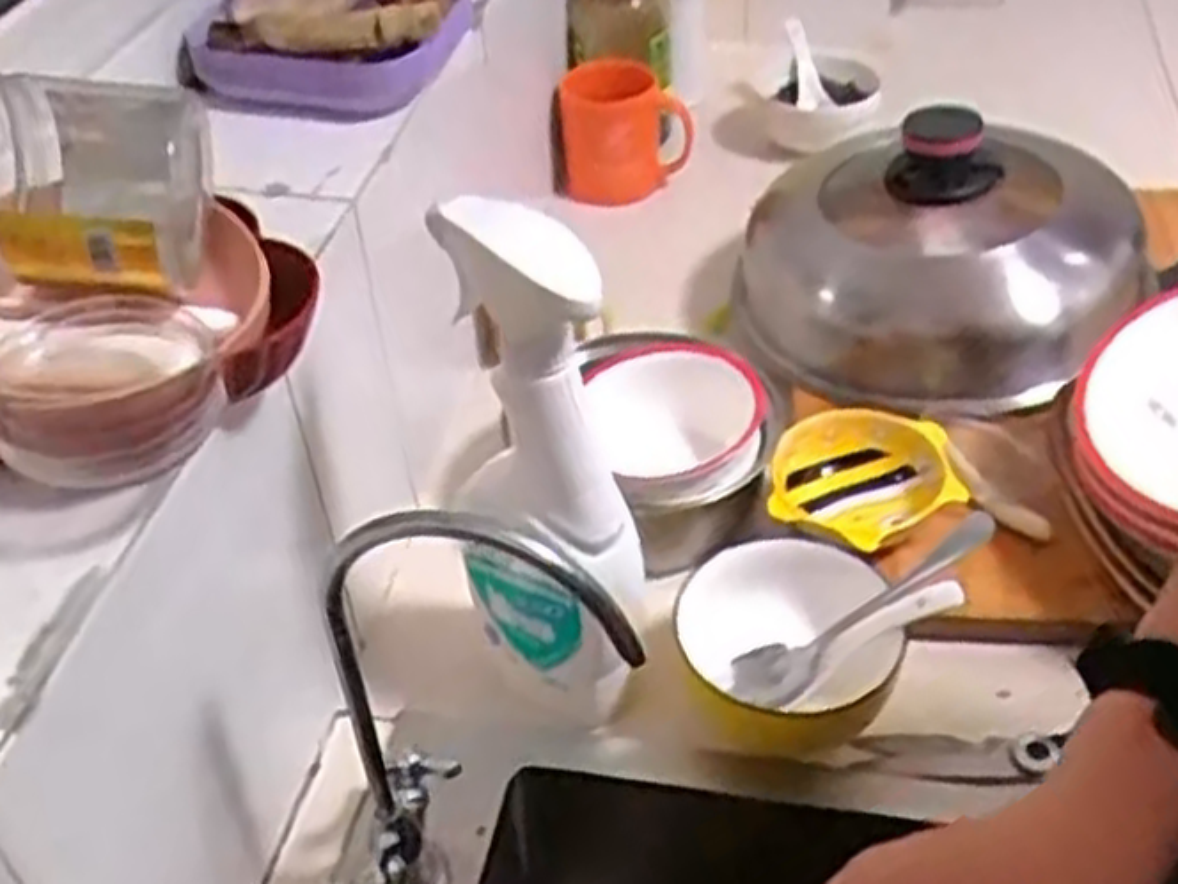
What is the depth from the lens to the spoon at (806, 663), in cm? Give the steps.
Opposite edges: (733, 695), (993, 536)
Physical span parallel to the image plane: about 15.7 cm
Apparent span = sqrt((993 - 733)^2 + (695 - 536)^2) = 305 px
Focal length: about 1260 px
Depth = focal length * physical span / apparent span = 1260 * 15.7 / 305 = 64.9 cm
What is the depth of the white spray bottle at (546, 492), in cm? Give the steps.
Opposite edges: (502, 201), (580, 720)
Physical span parallel to the image plane: about 24.6 cm
Apparent span = sqrt((580 - 502)^2 + (720 - 201)^2) = 525 px
Depth = focal length * physical span / apparent span = 1260 * 24.6 / 525 = 59.0 cm
